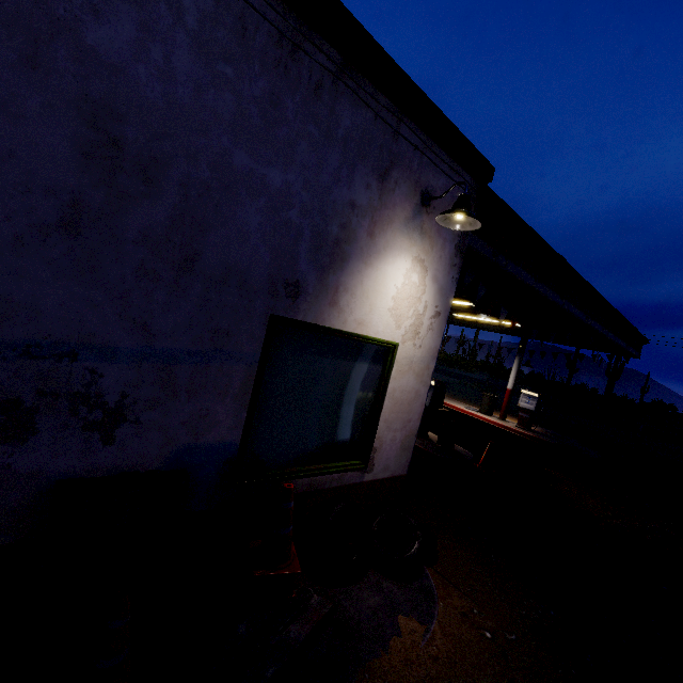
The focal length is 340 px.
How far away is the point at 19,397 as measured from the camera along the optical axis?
2023mm

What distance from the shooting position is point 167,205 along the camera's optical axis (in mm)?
2303

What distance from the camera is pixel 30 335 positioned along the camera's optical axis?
2.00m

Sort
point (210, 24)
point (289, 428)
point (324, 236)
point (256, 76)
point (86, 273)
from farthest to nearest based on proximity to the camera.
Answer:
point (289, 428) → point (324, 236) → point (256, 76) → point (210, 24) → point (86, 273)

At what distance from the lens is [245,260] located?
2.72 metres

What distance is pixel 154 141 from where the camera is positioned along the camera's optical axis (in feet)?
7.18

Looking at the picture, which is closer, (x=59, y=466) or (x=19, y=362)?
(x=19, y=362)

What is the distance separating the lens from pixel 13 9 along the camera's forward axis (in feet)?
5.63

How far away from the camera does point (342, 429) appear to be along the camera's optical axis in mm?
3854

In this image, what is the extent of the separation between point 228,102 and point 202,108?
0.21 meters

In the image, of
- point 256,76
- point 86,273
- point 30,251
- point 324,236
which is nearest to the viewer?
point 30,251

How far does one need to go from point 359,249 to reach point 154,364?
2.11 metres

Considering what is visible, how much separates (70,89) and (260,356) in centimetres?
203

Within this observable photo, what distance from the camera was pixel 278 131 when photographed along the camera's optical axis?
2676 millimetres

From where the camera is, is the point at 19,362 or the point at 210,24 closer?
the point at 19,362

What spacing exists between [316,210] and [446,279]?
2.15 metres

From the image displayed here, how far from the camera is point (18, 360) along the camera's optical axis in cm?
199

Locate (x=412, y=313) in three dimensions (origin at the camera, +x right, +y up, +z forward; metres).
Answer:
(0.86, 0.34, 4.14)

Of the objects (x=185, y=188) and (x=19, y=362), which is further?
(x=185, y=188)

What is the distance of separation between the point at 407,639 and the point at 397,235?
388 cm

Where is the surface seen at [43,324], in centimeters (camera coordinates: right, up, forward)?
(-177, 10, 203)

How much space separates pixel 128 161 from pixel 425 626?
4.52 metres

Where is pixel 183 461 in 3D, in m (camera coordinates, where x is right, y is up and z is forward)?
(-1.26, -0.96, 2.72)
